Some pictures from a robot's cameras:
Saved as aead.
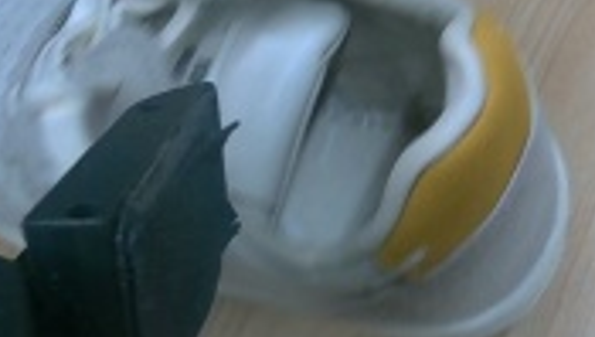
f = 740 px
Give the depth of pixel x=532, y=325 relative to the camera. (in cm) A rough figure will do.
16 cm
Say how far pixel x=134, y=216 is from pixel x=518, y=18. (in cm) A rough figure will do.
14 cm
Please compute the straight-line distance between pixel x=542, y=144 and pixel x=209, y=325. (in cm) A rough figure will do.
9 cm
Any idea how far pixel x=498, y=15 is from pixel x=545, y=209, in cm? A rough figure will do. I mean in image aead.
6 cm
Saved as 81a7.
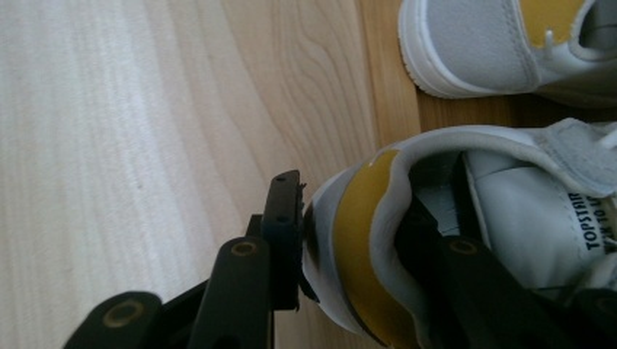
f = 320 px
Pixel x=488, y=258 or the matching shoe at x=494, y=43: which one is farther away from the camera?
the matching shoe at x=494, y=43
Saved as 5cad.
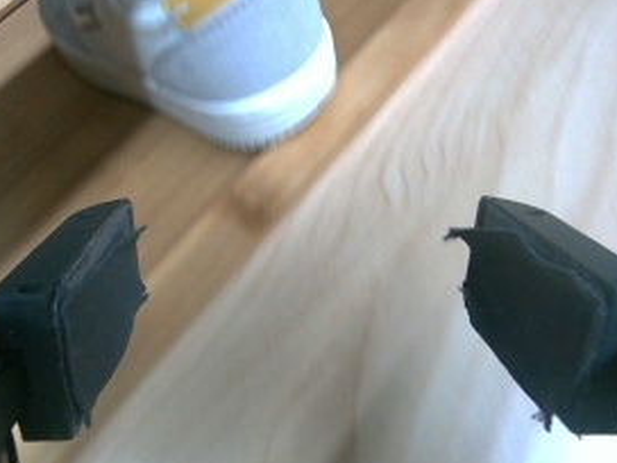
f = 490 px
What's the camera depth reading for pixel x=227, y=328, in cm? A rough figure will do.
16 cm
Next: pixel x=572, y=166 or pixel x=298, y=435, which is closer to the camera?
pixel x=298, y=435
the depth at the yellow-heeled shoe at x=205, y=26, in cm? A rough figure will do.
14 cm
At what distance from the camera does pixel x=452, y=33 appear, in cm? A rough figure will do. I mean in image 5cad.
21 cm
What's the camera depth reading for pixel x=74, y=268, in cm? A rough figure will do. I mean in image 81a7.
13 cm
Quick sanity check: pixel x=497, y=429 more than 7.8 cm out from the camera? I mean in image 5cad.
yes
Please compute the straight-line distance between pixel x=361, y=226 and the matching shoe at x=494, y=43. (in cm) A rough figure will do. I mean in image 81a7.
8 cm
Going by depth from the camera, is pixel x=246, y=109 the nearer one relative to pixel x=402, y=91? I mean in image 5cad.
yes
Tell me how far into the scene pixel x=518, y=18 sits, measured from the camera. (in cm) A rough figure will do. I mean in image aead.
19 cm
